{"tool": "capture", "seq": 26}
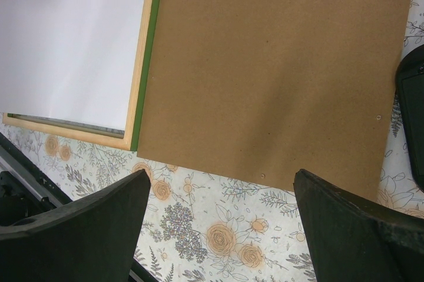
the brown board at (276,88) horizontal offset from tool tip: 6.3 centimetres to the right
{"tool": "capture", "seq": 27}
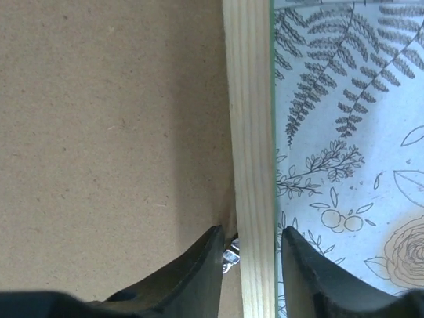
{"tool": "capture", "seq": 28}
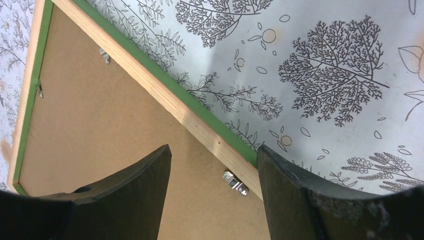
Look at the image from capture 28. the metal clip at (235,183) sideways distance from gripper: 1.7 centimetres to the right
